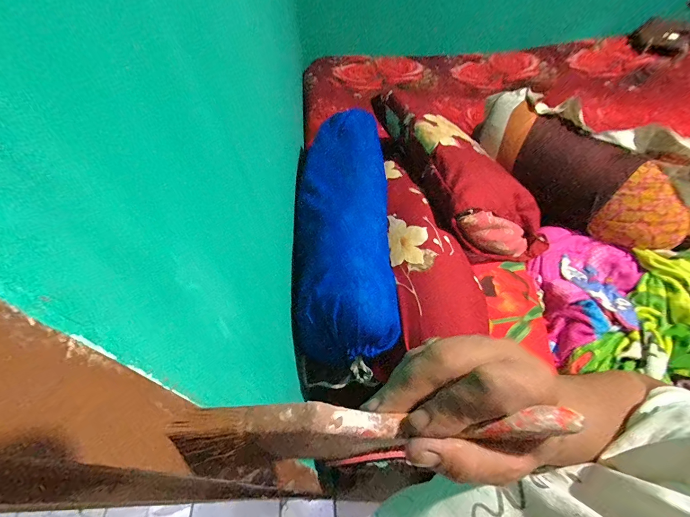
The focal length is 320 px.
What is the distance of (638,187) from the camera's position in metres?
0.780

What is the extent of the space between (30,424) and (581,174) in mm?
1374

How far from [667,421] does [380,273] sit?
0.384m

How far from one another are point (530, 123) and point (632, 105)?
1019 millimetres

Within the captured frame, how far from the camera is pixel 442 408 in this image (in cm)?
15.8

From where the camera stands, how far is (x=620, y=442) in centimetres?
24.9

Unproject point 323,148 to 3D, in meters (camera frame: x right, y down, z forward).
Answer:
(-0.061, -0.319, 0.918)

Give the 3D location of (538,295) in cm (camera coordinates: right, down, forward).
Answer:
(47.9, 9.1, 78.8)

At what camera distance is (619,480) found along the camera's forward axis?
214mm

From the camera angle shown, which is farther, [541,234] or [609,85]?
[609,85]

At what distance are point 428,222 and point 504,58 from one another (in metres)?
1.460

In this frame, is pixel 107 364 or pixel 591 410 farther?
pixel 591 410

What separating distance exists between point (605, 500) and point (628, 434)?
6.5 centimetres

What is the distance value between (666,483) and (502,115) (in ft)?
3.773

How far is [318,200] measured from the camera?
71.3cm

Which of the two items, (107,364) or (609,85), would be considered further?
(609,85)

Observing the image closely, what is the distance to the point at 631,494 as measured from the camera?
203 mm

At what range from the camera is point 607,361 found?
701mm

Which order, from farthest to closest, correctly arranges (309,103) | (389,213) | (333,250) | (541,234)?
(309,103)
(541,234)
(389,213)
(333,250)

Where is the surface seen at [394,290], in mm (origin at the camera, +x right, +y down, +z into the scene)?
(91, 58, 582)

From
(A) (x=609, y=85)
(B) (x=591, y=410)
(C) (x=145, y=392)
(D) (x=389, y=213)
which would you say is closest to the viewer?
(C) (x=145, y=392)

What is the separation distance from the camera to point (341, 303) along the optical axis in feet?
1.692

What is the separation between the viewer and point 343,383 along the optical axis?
66.3 centimetres
